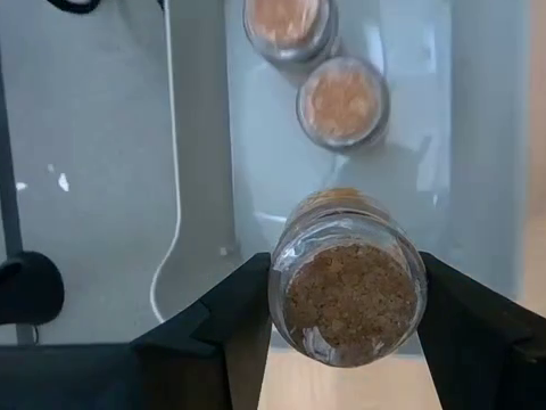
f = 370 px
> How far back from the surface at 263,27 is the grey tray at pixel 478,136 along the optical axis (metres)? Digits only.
0.035
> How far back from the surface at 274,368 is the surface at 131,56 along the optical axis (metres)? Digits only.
0.946
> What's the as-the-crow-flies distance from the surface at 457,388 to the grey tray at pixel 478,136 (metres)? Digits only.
0.150
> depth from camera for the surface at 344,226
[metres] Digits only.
0.086
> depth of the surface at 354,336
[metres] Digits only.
0.083
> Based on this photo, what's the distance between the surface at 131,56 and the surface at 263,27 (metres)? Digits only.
1.174
